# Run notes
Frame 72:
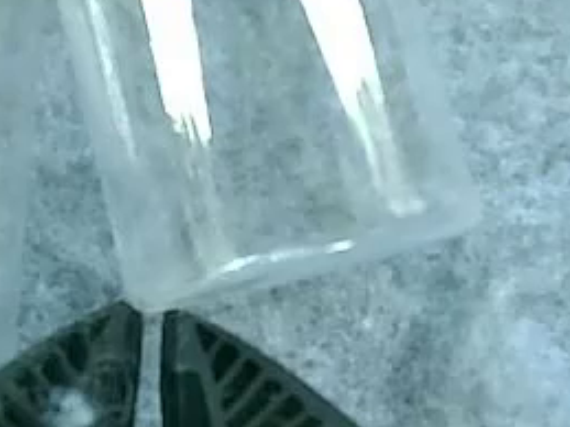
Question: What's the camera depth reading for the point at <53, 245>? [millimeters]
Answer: approximately 135 mm

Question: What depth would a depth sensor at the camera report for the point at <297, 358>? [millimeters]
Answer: approximately 138 mm

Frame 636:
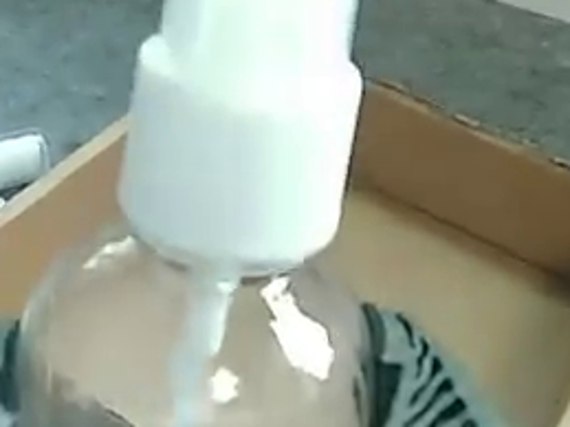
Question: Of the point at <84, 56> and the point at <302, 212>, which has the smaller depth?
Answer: the point at <302, 212>

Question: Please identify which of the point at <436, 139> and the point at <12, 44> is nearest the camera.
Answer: the point at <436, 139>

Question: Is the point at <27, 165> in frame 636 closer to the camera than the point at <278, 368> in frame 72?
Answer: no

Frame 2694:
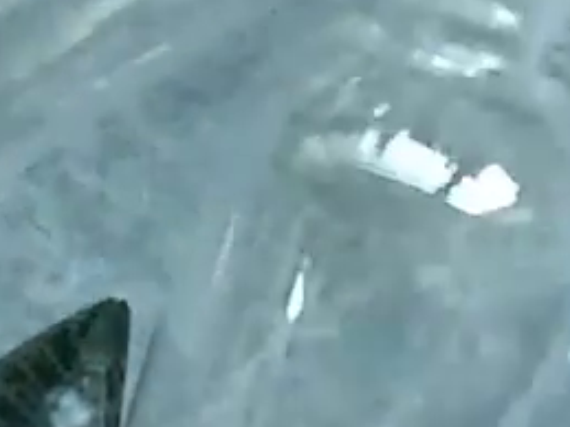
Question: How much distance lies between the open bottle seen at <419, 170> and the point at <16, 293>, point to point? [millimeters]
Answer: approximately 57 mm

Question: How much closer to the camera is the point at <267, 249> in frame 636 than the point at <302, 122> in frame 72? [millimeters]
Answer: 42 mm

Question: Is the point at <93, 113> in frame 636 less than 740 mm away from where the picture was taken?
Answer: yes

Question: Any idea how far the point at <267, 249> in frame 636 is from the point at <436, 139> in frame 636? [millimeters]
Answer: approximately 240 mm

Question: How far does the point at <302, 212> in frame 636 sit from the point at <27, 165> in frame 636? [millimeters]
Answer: approximately 245 mm

